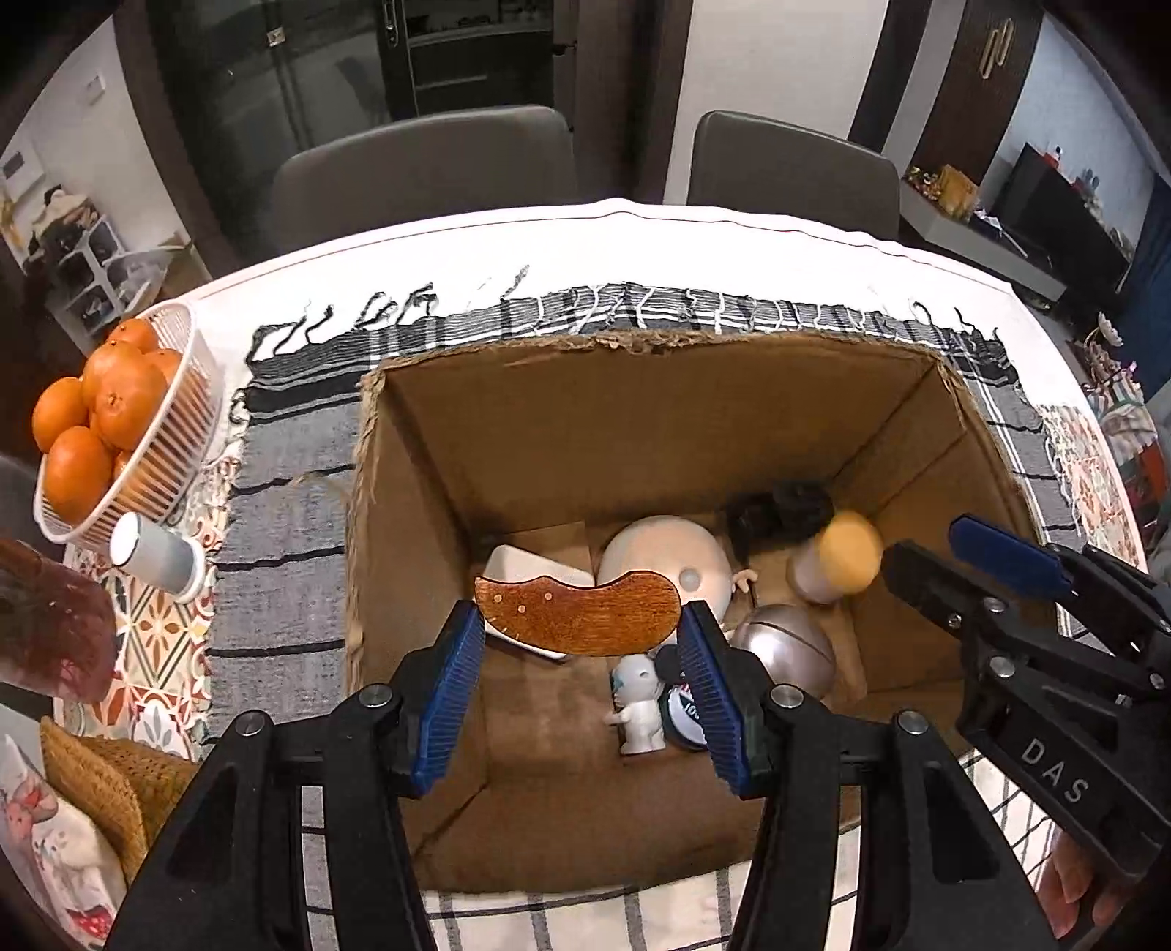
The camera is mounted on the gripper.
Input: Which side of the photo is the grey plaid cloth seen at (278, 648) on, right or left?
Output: left
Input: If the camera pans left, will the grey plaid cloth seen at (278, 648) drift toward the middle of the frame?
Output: yes
